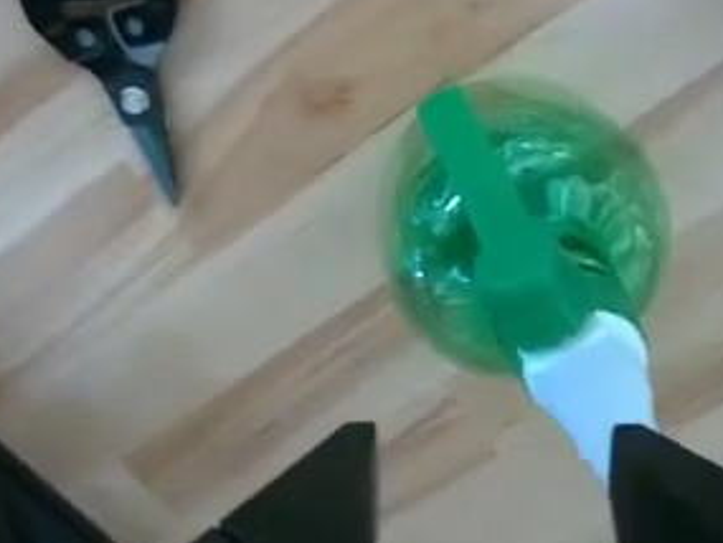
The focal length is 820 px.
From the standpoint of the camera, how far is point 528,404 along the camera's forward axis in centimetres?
31.9

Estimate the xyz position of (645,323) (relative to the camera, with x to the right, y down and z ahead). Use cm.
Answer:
(10.9, 2.0, 30.6)

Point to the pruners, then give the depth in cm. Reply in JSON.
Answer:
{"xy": [92, 6], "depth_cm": 25.0}

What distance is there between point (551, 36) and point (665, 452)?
20.0 cm

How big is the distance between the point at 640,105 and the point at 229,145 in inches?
5.43

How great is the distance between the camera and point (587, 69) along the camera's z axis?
26.9 cm

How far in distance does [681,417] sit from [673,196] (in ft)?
0.31

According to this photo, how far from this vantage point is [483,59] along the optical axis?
26.7cm

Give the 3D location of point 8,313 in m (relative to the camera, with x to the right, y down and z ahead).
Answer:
(-0.123, 0.015, 0.297)

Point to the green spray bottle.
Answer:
(523, 232)

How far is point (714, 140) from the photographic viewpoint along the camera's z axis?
27.8 cm

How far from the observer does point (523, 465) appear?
331mm

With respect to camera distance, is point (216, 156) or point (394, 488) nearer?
point (216, 156)

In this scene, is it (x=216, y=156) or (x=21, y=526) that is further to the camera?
(x=21, y=526)

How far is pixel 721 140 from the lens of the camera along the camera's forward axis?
0.914 feet

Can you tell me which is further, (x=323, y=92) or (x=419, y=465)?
(x=419, y=465)

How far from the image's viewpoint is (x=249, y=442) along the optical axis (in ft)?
1.06

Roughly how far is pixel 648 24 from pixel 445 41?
0.218 ft

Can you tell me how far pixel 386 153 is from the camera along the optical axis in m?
0.28
